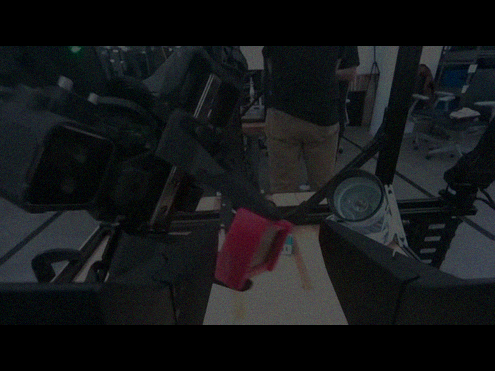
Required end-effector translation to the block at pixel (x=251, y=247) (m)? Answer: 0.009 meters to the left, 0.007 meters down, 0.002 meters back.
